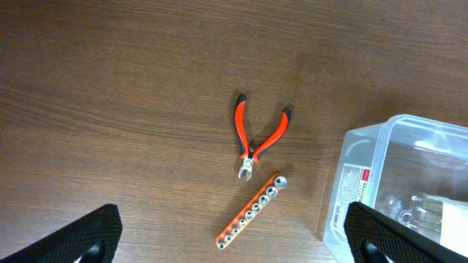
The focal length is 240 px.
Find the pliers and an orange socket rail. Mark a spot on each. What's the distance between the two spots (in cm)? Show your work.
Pliers: pixel (251, 155), depth ~ 31.0 cm
Orange socket rail: pixel (275, 185), depth ~ 30.8 cm
Gap in the image plane ~ 4.9 cm
Depth gap = 31.0 - 30.8 = 0.2 cm
Total distance = sqrt(gap in the image plane**2 + depth gap**2) = sqrt(4.9**2 + 0.2**2) = 4.9 cm
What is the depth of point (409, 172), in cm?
33.2
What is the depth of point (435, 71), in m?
0.341
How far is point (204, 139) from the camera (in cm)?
31.7
